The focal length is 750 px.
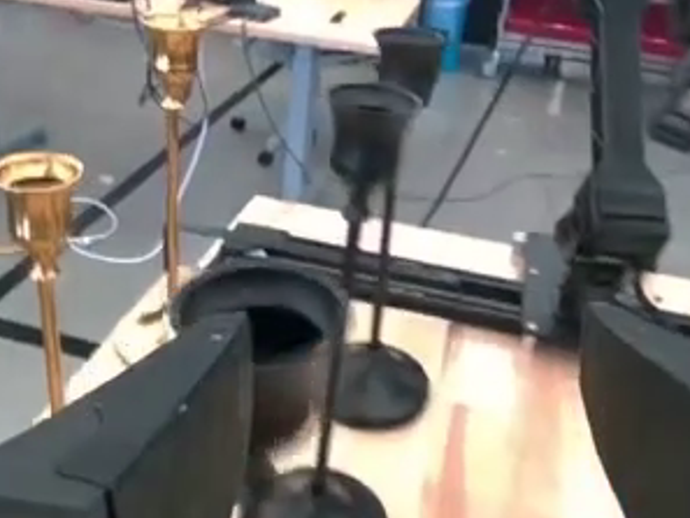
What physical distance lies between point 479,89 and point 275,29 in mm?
2429

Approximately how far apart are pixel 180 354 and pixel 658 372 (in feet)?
0.174

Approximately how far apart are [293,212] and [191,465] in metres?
0.832

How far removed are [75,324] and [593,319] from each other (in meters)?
2.121

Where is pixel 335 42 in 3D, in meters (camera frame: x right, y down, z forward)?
(-0.024, -0.555, 1.900)

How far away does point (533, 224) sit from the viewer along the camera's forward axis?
112.27 inches

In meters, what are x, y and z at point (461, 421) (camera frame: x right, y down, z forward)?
(0.096, 0.133, 0.627)

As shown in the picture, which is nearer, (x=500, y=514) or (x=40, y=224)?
(x=40, y=224)

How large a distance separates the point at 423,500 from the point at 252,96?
3024mm

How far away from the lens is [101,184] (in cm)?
274.9

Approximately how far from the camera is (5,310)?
2089 mm

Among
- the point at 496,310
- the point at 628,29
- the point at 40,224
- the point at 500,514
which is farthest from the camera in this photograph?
the point at 496,310

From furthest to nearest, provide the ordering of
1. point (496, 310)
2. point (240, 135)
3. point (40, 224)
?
1. point (240, 135)
2. point (496, 310)
3. point (40, 224)

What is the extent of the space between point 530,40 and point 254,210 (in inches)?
148.67

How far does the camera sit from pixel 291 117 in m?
2.459

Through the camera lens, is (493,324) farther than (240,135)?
No

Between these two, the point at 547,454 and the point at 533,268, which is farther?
the point at 533,268

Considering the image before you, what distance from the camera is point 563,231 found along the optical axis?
725 millimetres

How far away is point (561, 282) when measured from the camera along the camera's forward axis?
0.766 m

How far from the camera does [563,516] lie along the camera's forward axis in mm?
553

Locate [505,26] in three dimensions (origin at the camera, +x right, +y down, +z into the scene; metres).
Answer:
(0.935, -1.357, 4.300)

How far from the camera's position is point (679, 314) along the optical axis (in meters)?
0.763

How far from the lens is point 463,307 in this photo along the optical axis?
75.6cm
